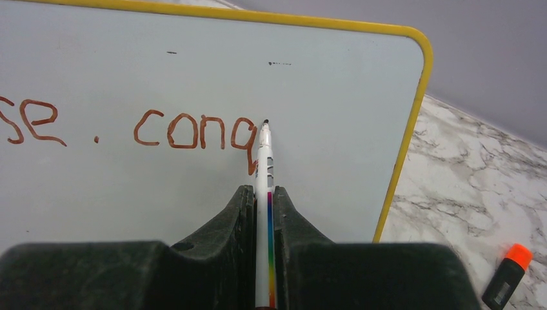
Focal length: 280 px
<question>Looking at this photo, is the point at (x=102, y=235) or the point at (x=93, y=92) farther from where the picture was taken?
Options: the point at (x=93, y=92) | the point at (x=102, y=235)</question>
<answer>the point at (x=102, y=235)</answer>
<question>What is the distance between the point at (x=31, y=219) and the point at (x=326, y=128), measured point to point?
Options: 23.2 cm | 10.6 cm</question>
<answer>23.2 cm</answer>
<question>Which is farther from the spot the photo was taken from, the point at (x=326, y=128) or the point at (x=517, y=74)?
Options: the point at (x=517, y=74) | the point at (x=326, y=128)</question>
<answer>the point at (x=517, y=74)</answer>
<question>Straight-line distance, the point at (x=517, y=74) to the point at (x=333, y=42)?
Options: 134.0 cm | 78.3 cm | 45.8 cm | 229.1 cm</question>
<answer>45.8 cm</answer>
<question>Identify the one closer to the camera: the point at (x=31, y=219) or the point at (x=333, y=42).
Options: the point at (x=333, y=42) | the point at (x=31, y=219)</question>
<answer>the point at (x=333, y=42)</answer>
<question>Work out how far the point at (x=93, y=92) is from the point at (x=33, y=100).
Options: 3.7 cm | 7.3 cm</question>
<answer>3.7 cm</answer>
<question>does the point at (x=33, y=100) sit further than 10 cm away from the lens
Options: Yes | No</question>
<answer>Yes</answer>
